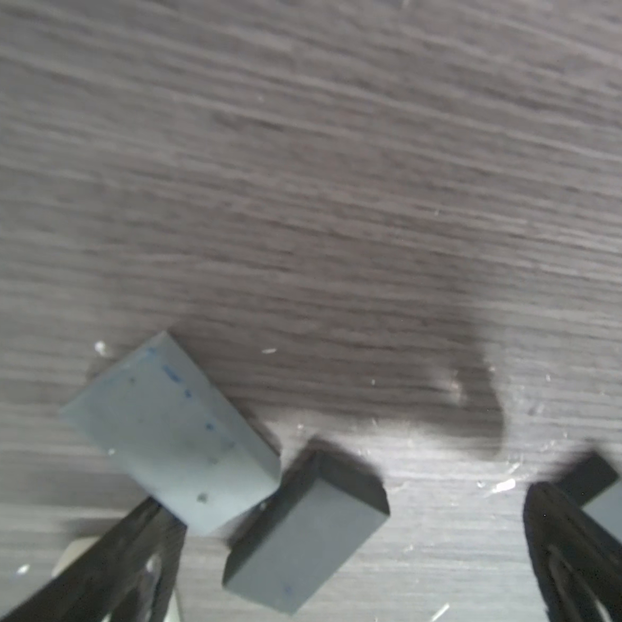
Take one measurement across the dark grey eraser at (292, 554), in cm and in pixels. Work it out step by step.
Actual size ≈ 4.5 cm
Opposite edges: (256, 603), (355, 470)
Size in the image = sqrt((355 - 256)^2 + (603 - 470)^2) = 166 px
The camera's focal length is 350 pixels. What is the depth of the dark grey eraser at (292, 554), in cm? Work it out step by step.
Depth = focal length * actual size / size in the image = 350 * 4.5 / 166 = 9.5 cm
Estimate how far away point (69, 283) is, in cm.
7.2
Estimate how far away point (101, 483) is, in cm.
8.9
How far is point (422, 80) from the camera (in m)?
0.07
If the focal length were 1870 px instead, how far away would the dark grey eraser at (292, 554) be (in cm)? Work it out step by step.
Depth = focal length * actual size / size in the image = 1870 * 4.5 / 166 = 50.7 cm
